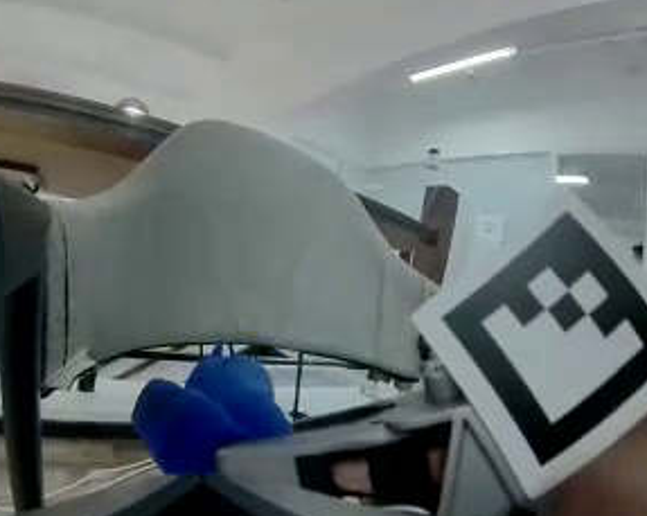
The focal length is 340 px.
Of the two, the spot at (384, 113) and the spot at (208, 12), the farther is the spot at (384, 113).
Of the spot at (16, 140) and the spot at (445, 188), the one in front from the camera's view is the spot at (16, 140).
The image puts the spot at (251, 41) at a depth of 13 feet.
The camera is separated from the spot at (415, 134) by 14 feet.
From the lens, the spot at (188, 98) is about 16 feet away.
